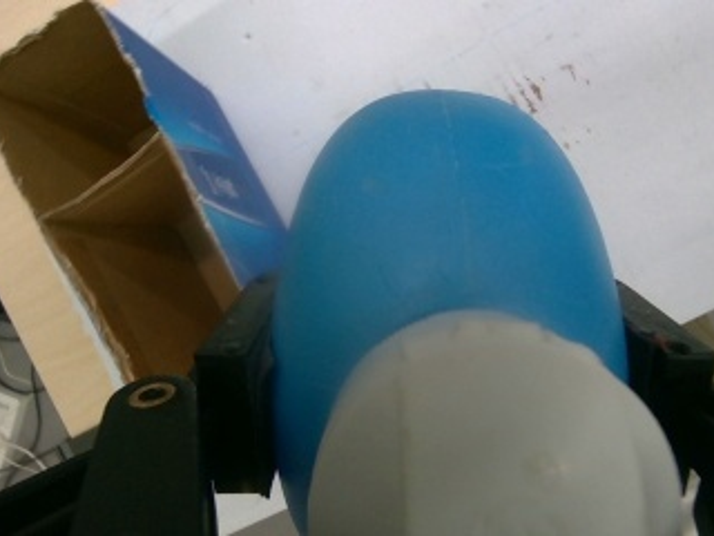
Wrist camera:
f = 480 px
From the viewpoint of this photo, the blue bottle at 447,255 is 7.5 cm away.
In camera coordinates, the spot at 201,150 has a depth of 34.3 cm.
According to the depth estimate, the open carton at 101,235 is 35.2 cm from the camera.
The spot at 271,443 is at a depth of 8.3 cm.
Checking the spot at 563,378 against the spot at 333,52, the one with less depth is the spot at 563,378.
